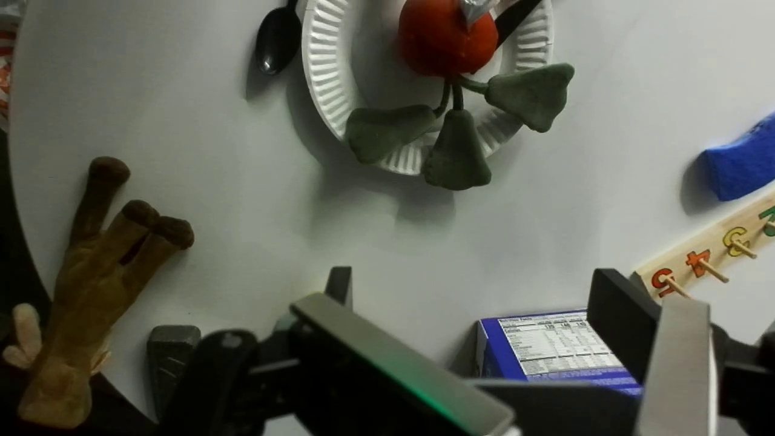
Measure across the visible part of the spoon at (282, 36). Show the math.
True size ≈ 3.6 cm
Endpoints: (257, 34), (300, 39)
Size in pixels = sqrt((300 - 257)^2 + (39 - 34)^2) = 43 px
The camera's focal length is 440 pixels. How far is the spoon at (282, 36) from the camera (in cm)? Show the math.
Depth = focal length * true size / size in pixels = 440 * 3.6 / 43 = 36.8 cm
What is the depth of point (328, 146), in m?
0.450
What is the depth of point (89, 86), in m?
0.406
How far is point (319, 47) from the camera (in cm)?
39.5
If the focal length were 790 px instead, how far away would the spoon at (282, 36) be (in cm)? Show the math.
Depth = focal length * true size / size in pixels = 790 * 3.6 / 43 = 66.1 cm
